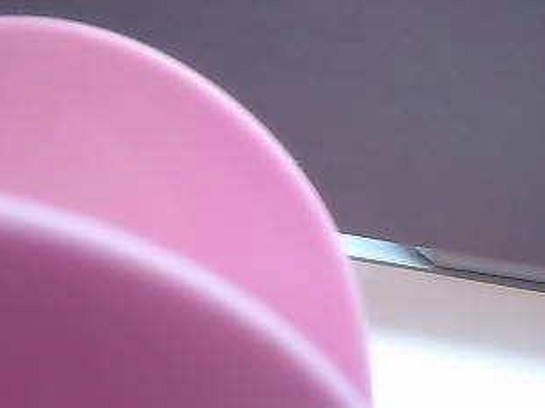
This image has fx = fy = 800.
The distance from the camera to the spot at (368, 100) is 514 mm.
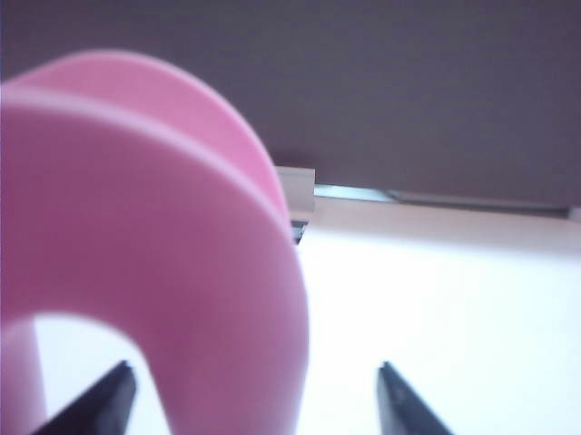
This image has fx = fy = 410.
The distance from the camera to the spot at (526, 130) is 466 mm.
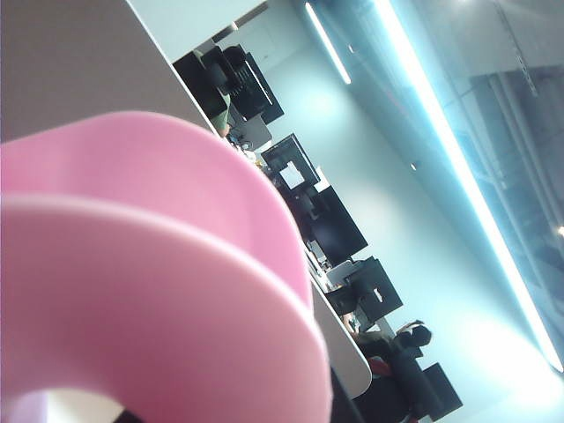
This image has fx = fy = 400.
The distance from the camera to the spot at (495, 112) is 3905 mm.
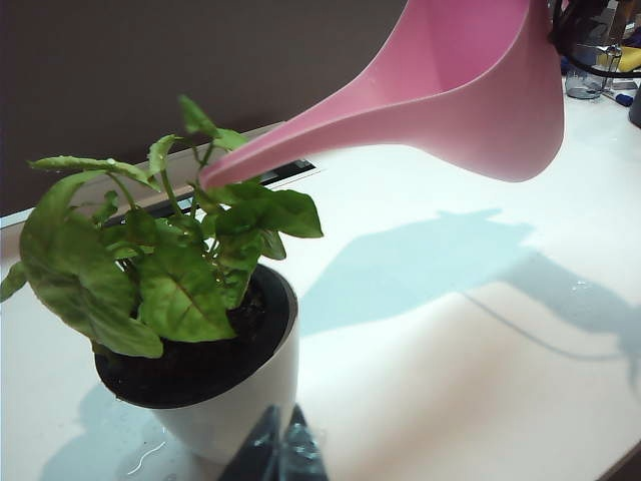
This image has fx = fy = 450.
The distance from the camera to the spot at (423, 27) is 393 mm.
